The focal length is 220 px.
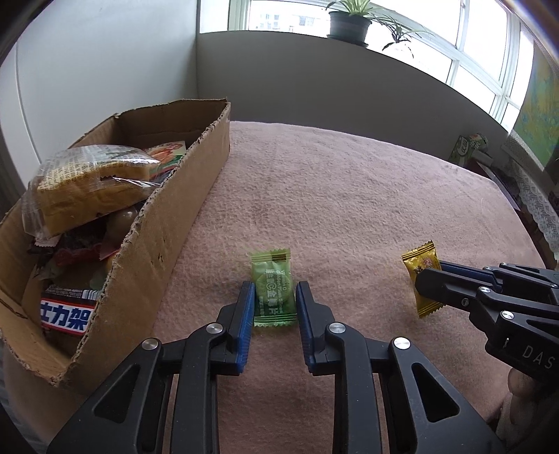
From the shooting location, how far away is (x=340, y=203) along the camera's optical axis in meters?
0.191

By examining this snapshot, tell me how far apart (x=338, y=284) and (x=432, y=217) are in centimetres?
15.7

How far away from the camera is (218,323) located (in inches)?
3.13

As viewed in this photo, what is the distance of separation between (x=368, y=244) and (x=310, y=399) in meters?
0.121

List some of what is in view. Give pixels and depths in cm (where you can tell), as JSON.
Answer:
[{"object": "green candy packet", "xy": [273, 288], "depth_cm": 11.9}, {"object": "pink cloth", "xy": [349, 195], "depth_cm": 20.0}, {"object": "chocolate bar", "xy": [66, 311]}, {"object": "cardboard box", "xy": [168, 223], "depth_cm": 10.4}, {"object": "wrapped cake", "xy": [87, 184]}]

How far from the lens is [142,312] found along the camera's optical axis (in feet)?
0.276

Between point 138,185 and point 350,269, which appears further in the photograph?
point 350,269

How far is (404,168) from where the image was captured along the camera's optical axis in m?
0.257

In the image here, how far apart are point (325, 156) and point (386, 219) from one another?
11.1cm

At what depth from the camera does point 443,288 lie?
0.093 metres

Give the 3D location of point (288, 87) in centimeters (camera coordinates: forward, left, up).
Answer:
(59.5, -4.2, 48.1)

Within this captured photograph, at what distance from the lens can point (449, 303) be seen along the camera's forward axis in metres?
0.087

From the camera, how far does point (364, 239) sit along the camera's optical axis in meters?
0.164

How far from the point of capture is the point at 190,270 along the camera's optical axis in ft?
0.428

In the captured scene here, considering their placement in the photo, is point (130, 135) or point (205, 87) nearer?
point (130, 135)

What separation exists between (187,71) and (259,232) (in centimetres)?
63.6

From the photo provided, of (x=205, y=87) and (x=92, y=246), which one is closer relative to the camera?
(x=92, y=246)

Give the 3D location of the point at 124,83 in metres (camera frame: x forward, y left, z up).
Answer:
(0.248, 0.278, 0.273)
